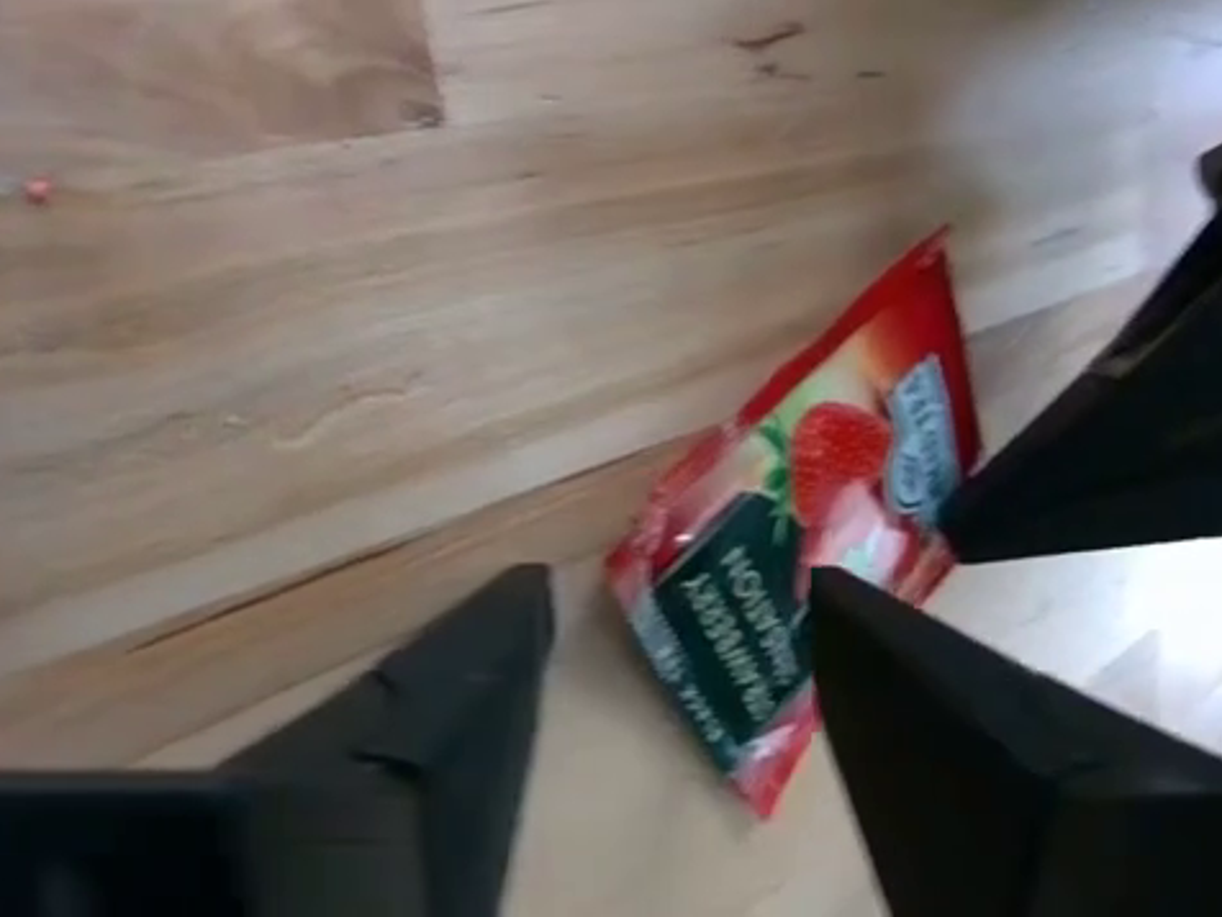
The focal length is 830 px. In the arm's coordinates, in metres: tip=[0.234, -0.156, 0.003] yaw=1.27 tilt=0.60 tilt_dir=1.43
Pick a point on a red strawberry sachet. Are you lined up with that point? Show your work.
Red strawberry sachet: at (807, 489)
Where the gripper would land if lowered straight down: (674, 599)
Gap right in the picture ≈ 0.024 m
Gap up in the picture ≈ 0.012 m
Picture right, in the arm's axes = (cos(yaw), sin(yaw)) = (cos(1.27), sin(1.27)) = (0.296, 0.955)
Picture up, in the arm's axes = (-sin(yaw), cos(yaw)) = (-0.955, 0.296)
Move = gap right × picture right + gap up × picture up = 0.024 × (0.296, 0.955) + 0.012 × (-0.955, 0.296) = (-0.004, 0.026) m
New position = tip + move = (0.234, -0.156) + (-0.004, 0.026) = (0.230, -0.130) m
Length of the move = √((-0.004)² + 0.026²) = 0.026 m
Lined up (within 0.02 m)? 0.026 ≥ 0.02, so no
